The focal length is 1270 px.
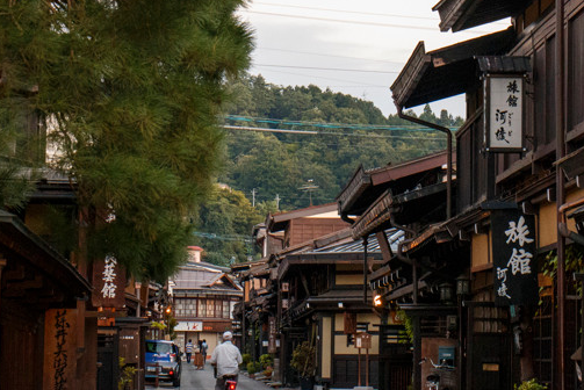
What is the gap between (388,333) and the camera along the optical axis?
41.9 meters

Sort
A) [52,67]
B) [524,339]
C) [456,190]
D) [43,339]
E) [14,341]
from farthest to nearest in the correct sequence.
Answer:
[456,190], [524,339], [43,339], [14,341], [52,67]

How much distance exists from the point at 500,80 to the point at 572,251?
18.4ft

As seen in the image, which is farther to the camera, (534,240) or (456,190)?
(456,190)

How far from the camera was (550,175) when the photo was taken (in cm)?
1939

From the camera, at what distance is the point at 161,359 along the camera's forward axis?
61.7 meters

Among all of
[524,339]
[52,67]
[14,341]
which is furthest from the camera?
[524,339]

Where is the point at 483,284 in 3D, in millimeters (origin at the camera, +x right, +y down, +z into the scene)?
(3749, 1768, 24702)

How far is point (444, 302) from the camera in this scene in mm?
27747

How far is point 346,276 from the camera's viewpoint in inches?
2199

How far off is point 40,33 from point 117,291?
43.5ft

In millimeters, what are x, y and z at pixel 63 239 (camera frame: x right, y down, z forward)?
(-2702, 525, 15414)

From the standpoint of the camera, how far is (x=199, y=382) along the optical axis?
240 ft

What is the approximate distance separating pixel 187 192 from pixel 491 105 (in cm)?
1035

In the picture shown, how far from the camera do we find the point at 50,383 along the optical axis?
813 inches

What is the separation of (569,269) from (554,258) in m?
1.75

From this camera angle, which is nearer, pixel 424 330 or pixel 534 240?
pixel 534 240

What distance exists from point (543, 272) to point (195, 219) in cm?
762

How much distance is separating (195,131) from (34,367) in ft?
16.6

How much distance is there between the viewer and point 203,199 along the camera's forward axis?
13.2 m

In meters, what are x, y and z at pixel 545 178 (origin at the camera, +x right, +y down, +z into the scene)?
(4.00, -0.26, 19.81)

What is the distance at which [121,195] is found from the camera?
11760 millimetres

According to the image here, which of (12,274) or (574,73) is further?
(574,73)
